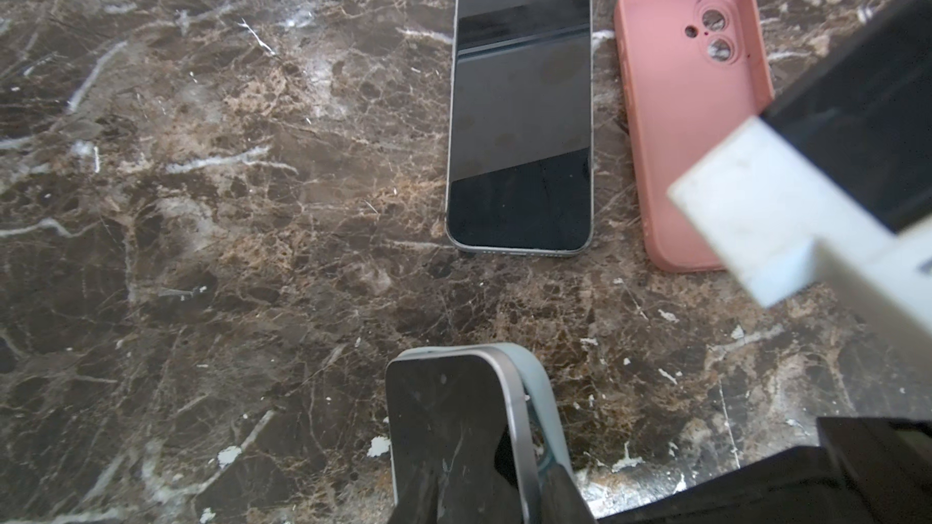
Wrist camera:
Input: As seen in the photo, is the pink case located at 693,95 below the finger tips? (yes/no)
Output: No.
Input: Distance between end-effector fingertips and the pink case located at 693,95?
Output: 20.9 cm.
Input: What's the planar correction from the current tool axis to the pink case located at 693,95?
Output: The gripper should go 11.4 cm right and 9.4 cm up.
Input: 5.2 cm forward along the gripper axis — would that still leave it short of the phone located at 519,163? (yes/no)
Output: yes
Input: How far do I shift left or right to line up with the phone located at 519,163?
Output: For the phone located at 519,163: 1.8 cm right.
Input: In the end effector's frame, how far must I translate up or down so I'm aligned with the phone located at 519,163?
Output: The up/down offset of the phone located at 519,163 from the tool axis, in the gripper's frame, is 6.5 cm up.
